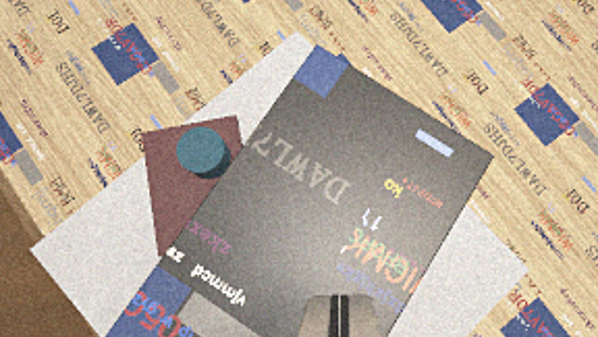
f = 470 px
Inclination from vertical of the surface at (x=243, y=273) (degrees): 90 degrees
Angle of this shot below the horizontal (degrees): 78 degrees
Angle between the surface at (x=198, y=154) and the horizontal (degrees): 0 degrees
